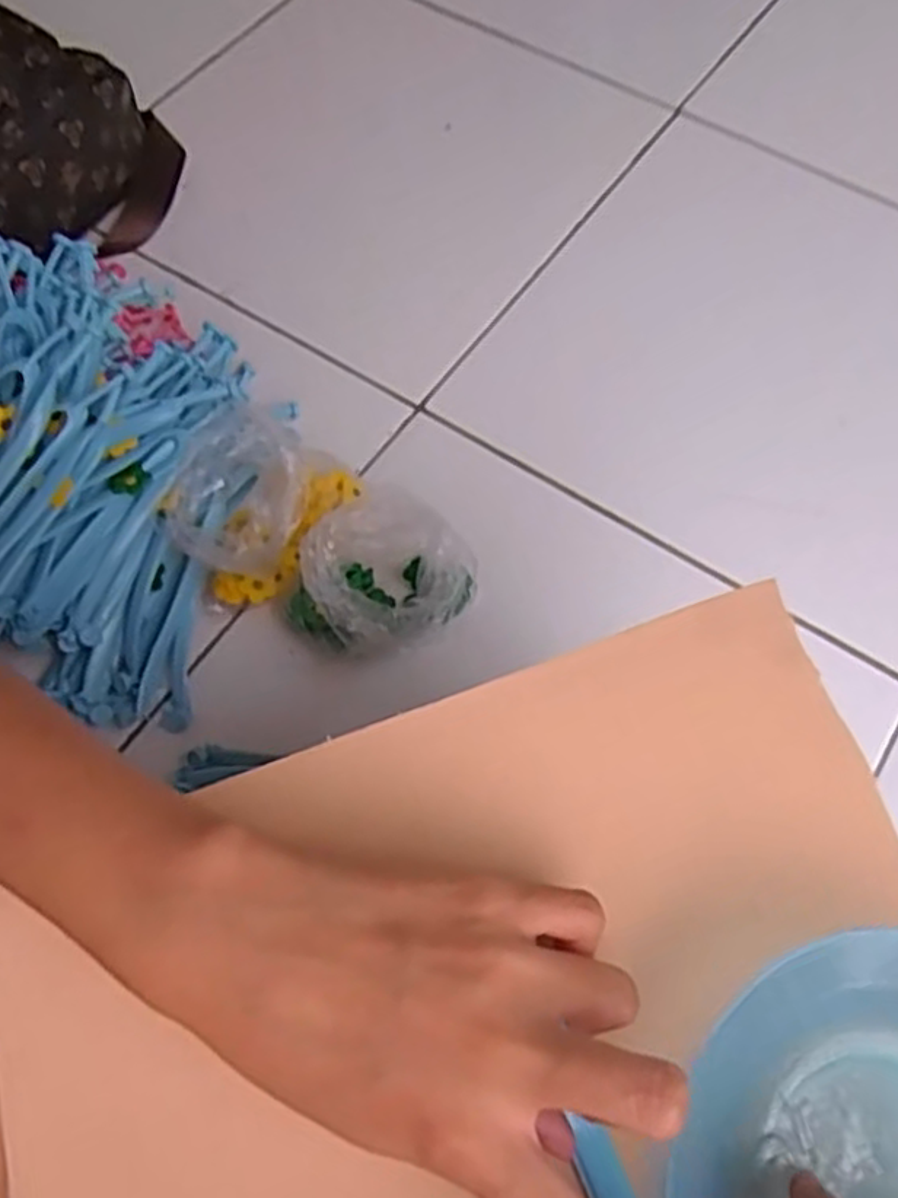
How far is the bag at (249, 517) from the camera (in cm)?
57.2
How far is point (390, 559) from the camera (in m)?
0.52
